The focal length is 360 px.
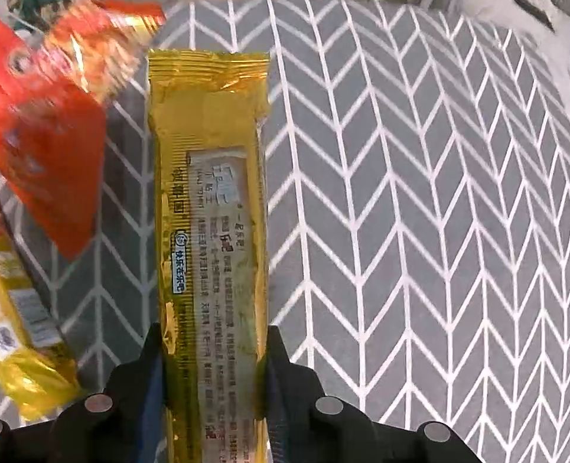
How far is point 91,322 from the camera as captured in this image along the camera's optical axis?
16.3cm

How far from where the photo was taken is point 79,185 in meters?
0.15

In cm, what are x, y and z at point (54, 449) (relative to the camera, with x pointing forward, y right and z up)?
(5.2, -4.4, -4.4)

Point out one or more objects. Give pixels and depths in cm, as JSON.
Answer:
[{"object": "long gold snack pack", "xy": [213, 228], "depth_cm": 10.6}, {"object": "grey chevron cloth", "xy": [405, 218], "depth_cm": 19.4}, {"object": "red bag", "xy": [33, 141], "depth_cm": 13.3}]

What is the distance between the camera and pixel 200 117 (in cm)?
11.2

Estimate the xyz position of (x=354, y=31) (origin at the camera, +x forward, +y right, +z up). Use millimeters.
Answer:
(220, 53, 135)

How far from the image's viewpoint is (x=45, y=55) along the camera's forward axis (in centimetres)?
14.7

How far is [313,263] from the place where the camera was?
0.18 metres

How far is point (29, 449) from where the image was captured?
0.178 feet

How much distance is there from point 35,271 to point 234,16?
203 millimetres

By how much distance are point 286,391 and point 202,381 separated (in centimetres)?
2.7

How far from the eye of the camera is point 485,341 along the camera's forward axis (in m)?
0.19

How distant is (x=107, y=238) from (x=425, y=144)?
19.0 cm

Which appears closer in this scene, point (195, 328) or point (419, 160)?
point (195, 328)

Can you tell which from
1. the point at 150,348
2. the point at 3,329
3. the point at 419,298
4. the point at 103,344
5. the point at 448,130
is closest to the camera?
the point at 150,348

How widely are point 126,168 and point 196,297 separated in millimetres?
115

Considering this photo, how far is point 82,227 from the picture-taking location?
0.534 ft

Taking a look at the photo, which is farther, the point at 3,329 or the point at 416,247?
the point at 416,247
